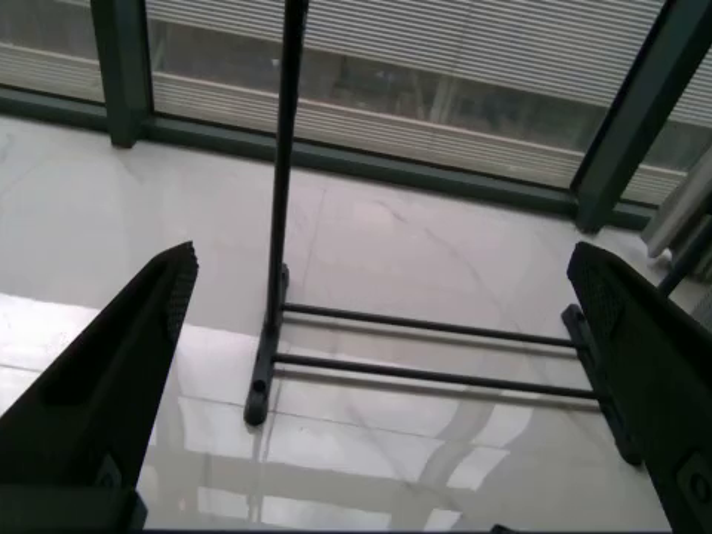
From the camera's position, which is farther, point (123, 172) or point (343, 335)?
point (123, 172)

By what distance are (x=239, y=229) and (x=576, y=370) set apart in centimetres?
85.5

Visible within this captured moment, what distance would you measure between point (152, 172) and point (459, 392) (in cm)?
100.2

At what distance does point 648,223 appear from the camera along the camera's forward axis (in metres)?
1.521

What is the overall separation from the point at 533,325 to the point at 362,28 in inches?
36.37

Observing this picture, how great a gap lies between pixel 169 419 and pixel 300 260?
50.3 cm

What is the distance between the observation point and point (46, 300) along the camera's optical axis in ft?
2.995

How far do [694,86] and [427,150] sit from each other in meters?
0.763

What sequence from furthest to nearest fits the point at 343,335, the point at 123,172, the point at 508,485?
the point at 123,172 > the point at 343,335 > the point at 508,485

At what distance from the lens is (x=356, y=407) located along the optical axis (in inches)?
34.87

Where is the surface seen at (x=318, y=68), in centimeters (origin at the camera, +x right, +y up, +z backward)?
(-11.5, 58.7, -142.8)

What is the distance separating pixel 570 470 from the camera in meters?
0.873

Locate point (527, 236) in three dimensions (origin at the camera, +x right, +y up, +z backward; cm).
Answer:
(50.7, 9.1, -145.7)

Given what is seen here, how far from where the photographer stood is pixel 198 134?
1.469m

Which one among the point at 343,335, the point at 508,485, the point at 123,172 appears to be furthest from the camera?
the point at 123,172

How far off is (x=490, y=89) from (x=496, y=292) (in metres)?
0.635

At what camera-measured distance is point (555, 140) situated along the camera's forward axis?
1.534 meters

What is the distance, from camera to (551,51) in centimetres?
137.8

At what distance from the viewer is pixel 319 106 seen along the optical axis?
4.905 feet

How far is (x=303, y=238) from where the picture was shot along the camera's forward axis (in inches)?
48.99

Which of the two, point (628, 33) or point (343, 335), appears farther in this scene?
point (628, 33)

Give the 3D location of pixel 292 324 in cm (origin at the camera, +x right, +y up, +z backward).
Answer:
(-13.4, -12.0, -101.1)

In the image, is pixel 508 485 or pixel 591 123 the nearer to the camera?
pixel 508 485
